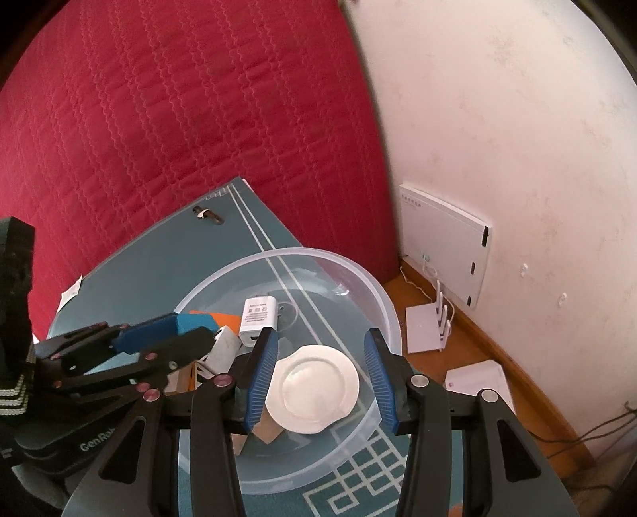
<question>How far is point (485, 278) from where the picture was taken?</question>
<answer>Point (485, 278) sits about 657 mm away.</answer>
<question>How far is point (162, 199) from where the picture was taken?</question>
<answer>Point (162, 199) sits about 596 mm away.</answer>
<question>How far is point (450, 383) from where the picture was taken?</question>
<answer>Point (450, 383) sits about 708 mm away.</answer>
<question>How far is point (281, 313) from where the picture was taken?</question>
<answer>Point (281, 313) sits about 238 mm away.</answer>
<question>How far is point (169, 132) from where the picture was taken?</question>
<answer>Point (169, 132) sits about 511 mm away.</answer>
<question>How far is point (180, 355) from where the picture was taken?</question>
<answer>Point (180, 355) sits about 125 mm away.</answer>
